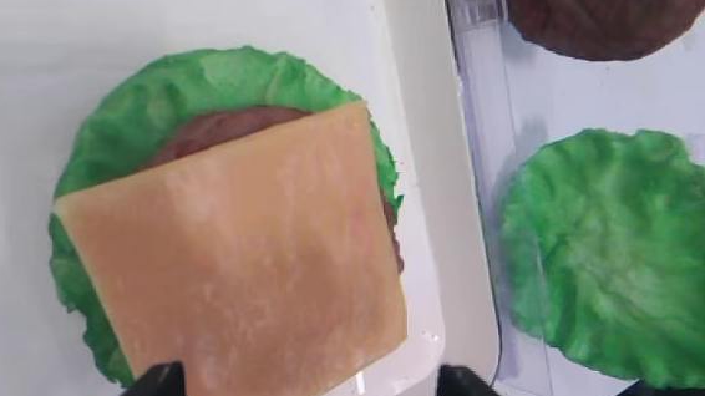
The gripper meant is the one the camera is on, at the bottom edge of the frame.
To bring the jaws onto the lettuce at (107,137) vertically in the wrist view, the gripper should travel 3.6cm up.
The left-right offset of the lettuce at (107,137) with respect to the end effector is 5.7cm to the left.
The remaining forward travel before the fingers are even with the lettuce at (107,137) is 7.0cm.
